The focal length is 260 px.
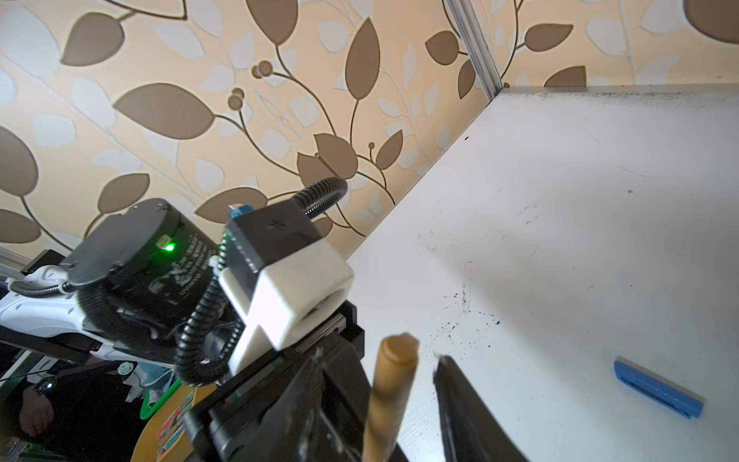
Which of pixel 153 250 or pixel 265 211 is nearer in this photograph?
pixel 265 211

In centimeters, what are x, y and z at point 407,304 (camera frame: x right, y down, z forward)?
(5.4, 14.0, 48.2)

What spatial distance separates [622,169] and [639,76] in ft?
0.655

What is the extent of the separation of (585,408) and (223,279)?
1.161 feet

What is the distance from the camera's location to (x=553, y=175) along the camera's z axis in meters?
0.442

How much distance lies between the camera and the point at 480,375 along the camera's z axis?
1.121 feet

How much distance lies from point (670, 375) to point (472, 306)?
205 mm

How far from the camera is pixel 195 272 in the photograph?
15.3 centimetres

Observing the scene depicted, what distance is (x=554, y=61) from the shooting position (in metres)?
0.543

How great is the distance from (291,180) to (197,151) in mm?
197

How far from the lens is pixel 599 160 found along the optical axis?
0.405 metres

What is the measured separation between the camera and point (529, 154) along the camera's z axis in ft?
1.635

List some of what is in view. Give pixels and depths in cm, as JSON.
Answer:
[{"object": "blue cap", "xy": [657, 394], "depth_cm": 23.6}]

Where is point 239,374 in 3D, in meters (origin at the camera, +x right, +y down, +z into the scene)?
(-0.072, 0.073, 0.134)

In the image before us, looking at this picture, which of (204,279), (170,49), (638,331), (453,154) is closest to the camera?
(204,279)

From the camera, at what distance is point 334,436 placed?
0.120 meters

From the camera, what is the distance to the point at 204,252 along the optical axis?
15.9cm

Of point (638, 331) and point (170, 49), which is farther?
point (170, 49)
